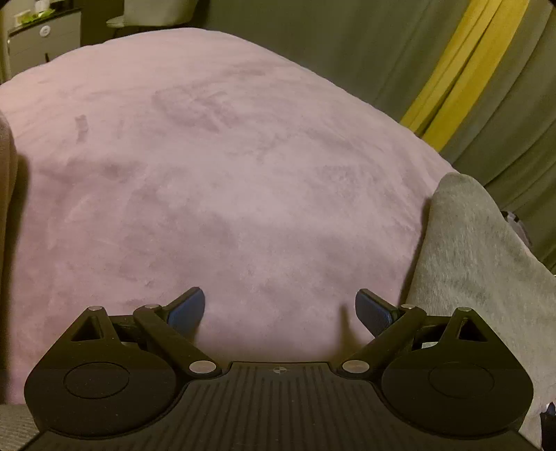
Please identify which of the point at (114,204) and the point at (376,342) is nearest the camera. the point at (376,342)
Out of the point at (261,124) and the point at (423,332), which is closer in? the point at (423,332)
the point at (152,50) vs the point at (285,352), which is further away the point at (152,50)
